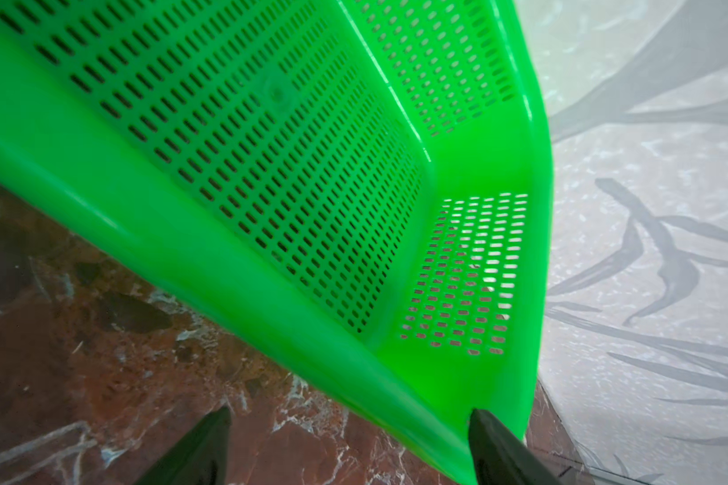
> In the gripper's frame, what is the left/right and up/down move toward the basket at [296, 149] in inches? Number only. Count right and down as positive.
-1.2, -2.3
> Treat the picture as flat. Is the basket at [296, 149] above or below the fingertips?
above
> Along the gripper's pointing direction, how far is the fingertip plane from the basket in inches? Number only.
5.2
